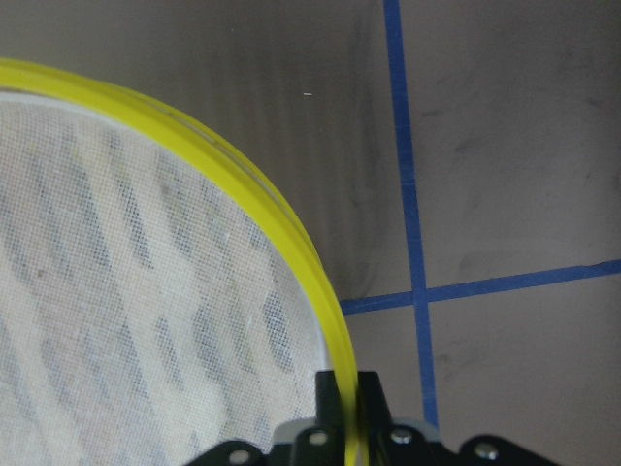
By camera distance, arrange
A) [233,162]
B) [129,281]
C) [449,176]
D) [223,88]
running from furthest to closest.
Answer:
[449,176]
[223,88]
[129,281]
[233,162]

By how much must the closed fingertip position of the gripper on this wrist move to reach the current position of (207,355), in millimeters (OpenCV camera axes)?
(-53, -12, 12)

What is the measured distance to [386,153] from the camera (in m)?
0.29

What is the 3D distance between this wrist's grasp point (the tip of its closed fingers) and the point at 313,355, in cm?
1.9

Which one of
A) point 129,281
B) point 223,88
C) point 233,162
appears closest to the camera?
point 233,162

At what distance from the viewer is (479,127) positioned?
0.950ft

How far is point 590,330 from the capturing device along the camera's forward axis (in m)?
0.32

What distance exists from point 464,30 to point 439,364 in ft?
0.72

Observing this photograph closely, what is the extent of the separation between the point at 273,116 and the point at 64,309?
162 mm

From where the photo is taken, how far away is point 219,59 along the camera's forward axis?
26.9cm

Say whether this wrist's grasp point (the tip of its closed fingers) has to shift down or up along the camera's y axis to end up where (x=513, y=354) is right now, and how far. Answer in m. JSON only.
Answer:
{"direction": "down", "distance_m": 0.028}

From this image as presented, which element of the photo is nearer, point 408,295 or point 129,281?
point 129,281

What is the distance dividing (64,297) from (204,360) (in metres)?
0.06

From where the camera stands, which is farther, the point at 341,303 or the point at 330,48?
the point at 341,303

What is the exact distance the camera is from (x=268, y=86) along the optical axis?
0.899ft

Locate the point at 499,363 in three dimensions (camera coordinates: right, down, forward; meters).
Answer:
(0.129, 0.094, 0.316)

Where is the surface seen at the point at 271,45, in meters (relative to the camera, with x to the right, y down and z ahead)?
(-0.027, -0.112, 0.270)

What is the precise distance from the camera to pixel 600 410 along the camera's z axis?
0.33 m

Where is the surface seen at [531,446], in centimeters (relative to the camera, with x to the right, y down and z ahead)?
(15.8, 15.9, 32.9)

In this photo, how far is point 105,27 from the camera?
10.26 inches

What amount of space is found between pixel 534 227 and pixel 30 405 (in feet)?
0.98

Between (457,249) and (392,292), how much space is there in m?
0.05

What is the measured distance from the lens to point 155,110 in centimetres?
12.8

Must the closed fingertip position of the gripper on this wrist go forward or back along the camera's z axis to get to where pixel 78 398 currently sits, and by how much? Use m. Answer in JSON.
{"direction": "forward", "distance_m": 0.019}

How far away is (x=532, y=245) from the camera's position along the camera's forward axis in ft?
1.00

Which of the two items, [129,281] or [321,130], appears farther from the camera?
[321,130]

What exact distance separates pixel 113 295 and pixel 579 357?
0.31 meters
